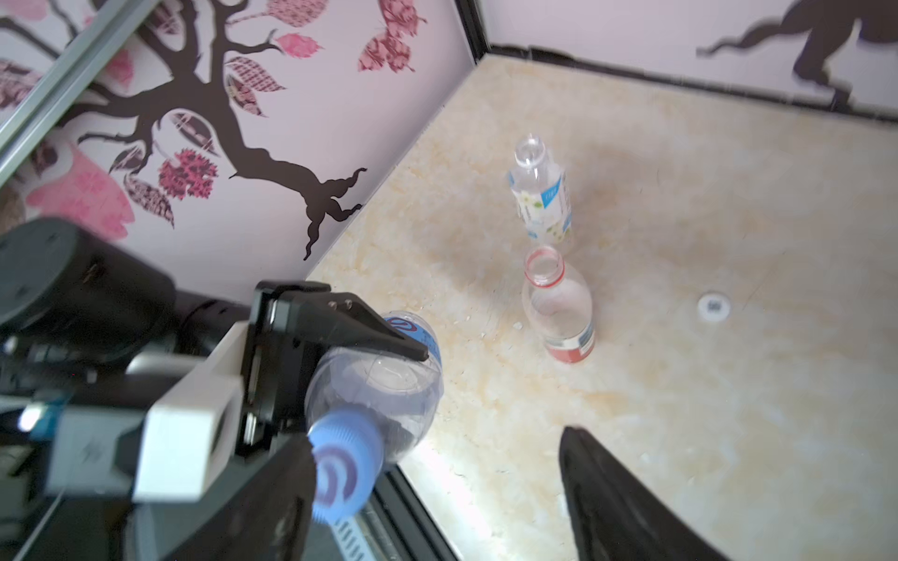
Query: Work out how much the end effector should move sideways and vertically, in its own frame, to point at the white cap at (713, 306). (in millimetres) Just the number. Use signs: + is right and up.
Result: [325, -116]
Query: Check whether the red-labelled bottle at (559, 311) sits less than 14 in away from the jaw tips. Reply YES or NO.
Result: YES
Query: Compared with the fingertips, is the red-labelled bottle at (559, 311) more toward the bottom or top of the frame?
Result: top
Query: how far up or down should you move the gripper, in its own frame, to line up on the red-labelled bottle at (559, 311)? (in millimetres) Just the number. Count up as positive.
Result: -72
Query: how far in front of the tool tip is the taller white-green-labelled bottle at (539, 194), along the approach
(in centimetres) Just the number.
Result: 27.5
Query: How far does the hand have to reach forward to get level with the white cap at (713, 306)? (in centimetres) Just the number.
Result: 25.5
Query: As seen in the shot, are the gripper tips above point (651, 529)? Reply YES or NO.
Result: YES
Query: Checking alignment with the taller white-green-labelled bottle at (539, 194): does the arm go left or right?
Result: right
